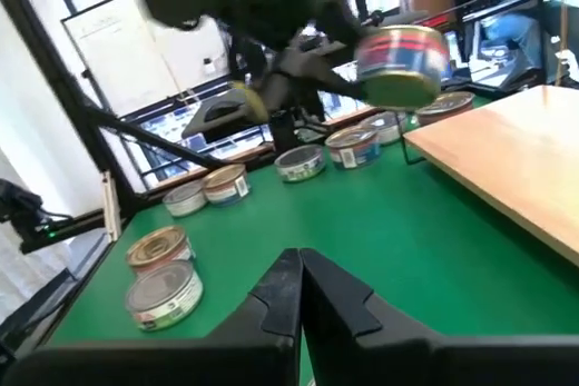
(1) How far must the jaws travel forward to reach the level of the gold-lidded tin at column 163, row 246 (inches)?
Solution: 12.7
(2) lateral offset of the gold-lidded tin at column 163, row 246 from the gripper fingers (inches)?
Solution: 5.8 to the left
